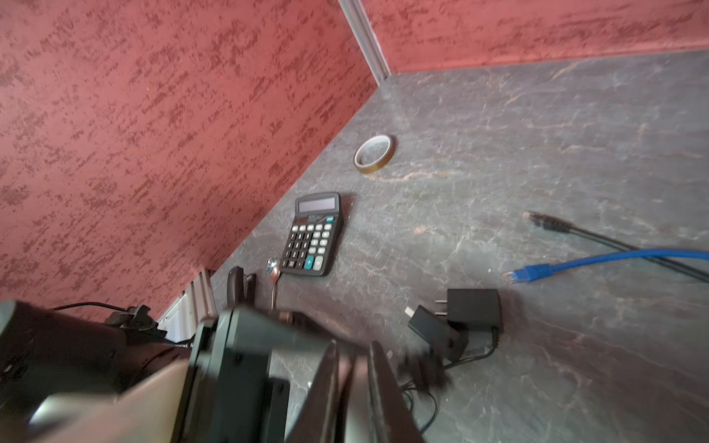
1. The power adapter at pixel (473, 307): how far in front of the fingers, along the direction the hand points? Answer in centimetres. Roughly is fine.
12 centimetres.
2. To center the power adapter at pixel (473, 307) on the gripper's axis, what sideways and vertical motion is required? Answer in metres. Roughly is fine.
Right 0.13 metres, down 0.11 metres.
